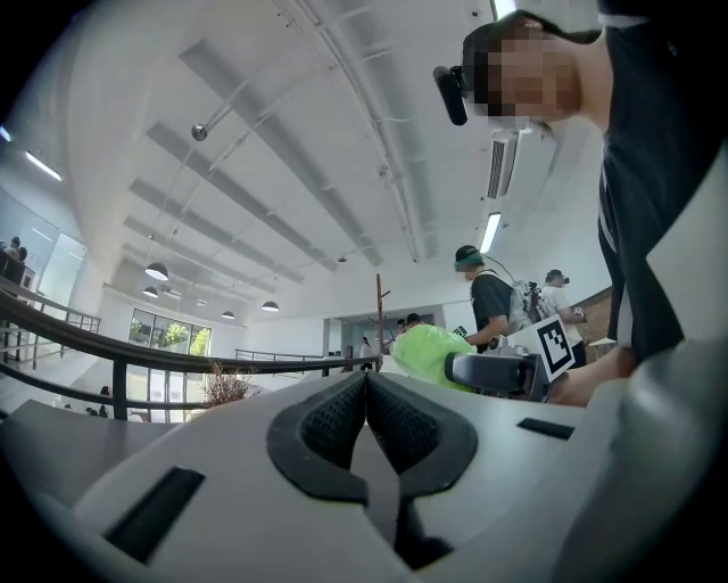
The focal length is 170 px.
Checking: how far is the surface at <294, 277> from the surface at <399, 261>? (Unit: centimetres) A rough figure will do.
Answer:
349 cm
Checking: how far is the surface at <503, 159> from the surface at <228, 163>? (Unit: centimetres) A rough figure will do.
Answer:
392 cm
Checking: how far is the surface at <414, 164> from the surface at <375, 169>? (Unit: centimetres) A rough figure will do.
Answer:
61 cm
